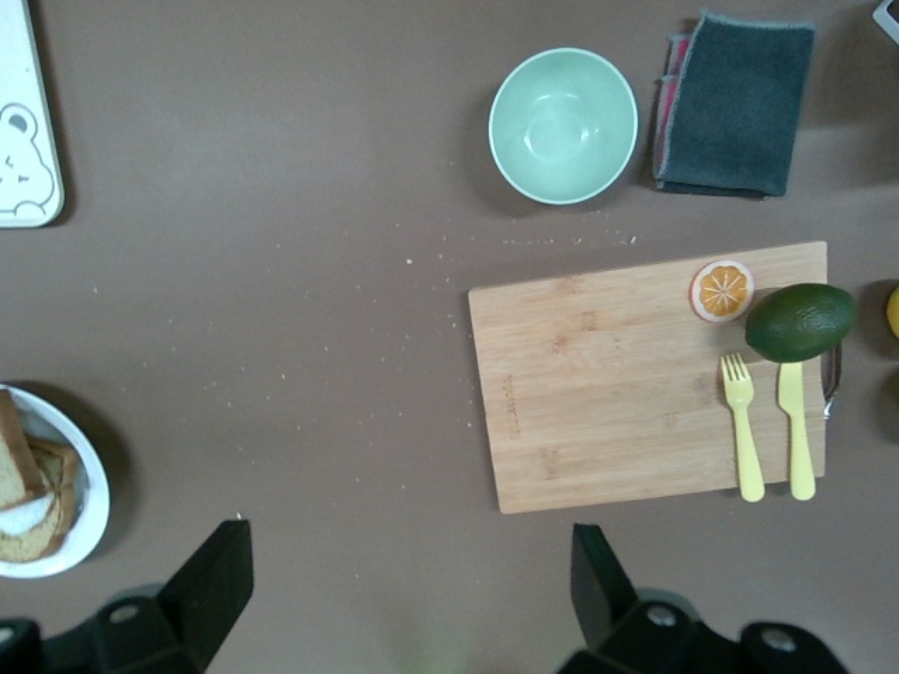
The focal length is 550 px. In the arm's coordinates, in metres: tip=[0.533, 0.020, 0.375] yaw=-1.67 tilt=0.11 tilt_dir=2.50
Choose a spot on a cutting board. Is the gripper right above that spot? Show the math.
Cutting board: at (607, 410)
Spot straight below the gripper: (460, 319)
Offset right in the picture ≈ 0.143 m
Offset up in the picture ≈ -0.087 m
Picture right, in the arm's axes = (cos(yaw), sin(yaw)) = (cos(-1.67), sin(-1.67)) = (-0.099, -0.995)
Picture up, in the arm's axes = (-sin(yaw), cos(yaw)) = (0.995, -0.099)
Move = offset right × picture right + offset up × picture up = 0.143 × (-0.099, -0.995) + (-0.087) × (0.995, -0.099) = (-0.101, -0.134) m
Target = tip + move = (0.533, 0.020) + (-0.101, -0.134) = (0.432, -0.114) m
Distance to move = √((-0.101)² + (-0.134)²) = 0.168 m
Lined up (within 0.02 m)? 0.168 ≥ 0.02, so no
